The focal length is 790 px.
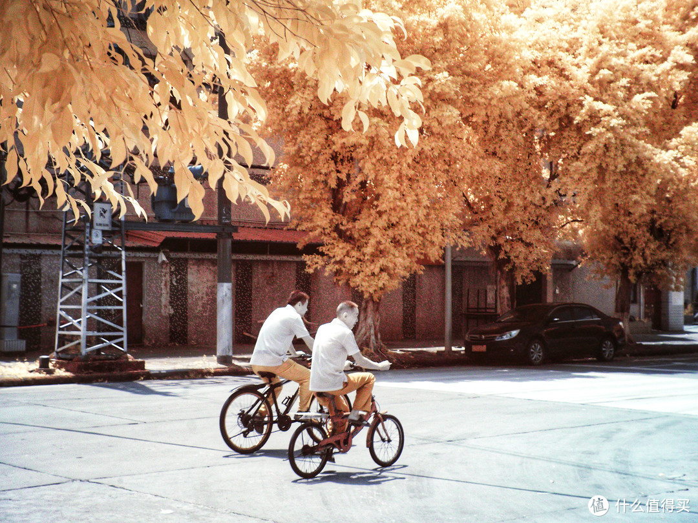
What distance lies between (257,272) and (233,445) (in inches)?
667

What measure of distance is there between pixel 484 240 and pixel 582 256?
397 inches

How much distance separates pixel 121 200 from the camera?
508cm

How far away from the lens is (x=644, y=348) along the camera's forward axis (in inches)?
1009

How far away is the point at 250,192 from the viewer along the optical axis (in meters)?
4.23

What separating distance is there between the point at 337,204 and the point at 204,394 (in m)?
8.57

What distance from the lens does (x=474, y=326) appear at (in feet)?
99.2

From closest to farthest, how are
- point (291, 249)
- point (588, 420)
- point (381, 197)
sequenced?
point (588, 420)
point (381, 197)
point (291, 249)

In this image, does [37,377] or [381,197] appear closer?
[37,377]

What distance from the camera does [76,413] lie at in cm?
1109

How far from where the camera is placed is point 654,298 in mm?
38469

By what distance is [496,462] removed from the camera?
8031 mm

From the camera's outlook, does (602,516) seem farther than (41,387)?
No

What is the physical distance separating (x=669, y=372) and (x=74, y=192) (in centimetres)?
1583

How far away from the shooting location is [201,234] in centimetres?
2377

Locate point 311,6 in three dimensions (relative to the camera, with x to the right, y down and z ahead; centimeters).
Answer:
(-18, -124, 387)

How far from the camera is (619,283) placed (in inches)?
1043

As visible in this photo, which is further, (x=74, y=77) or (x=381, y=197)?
(x=381, y=197)

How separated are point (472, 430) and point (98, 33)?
7675mm

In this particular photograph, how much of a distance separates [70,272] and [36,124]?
1315 centimetres

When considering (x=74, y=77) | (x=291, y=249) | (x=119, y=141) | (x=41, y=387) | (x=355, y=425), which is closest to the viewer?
(x=74, y=77)

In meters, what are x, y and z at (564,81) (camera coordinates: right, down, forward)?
(6.11, -5.10, 22.52)

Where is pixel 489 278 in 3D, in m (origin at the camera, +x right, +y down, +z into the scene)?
(5.44, 0.66, 30.73)
